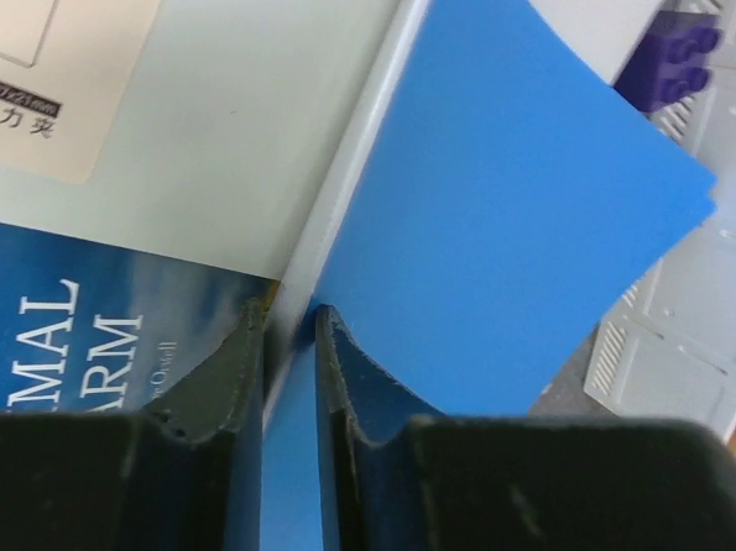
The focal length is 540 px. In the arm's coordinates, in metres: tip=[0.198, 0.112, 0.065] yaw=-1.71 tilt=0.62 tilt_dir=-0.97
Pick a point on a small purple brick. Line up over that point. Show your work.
Small purple brick: pixel (664, 74)
Where the gripper would land: (289, 314)
Error right in the image ≈ 0.178 m
Error up in the image ≈ 0.050 m
Image right, in the arm's axes = (cos(yaw), sin(yaw)) = (cos(-1.71), sin(-1.71)) = (-0.139, -0.990)
Image up, in the arm's axes = (-sin(yaw), cos(yaw)) = (0.990, -0.139)
Move = error right · image right + error up · image up = 0.178 · (-0.139, -0.990) + 0.050 · (0.990, -0.139) = (0.025, -0.183) m
New position = tip + move = (0.198, 0.112) + (0.025, -0.183) = (0.223, -0.071) m
Length of the move = √(0.025² + (-0.183)²) = 0.185 m
Lined up before the move (within 0.02 m)? 0.185 ≥ 0.02, so no
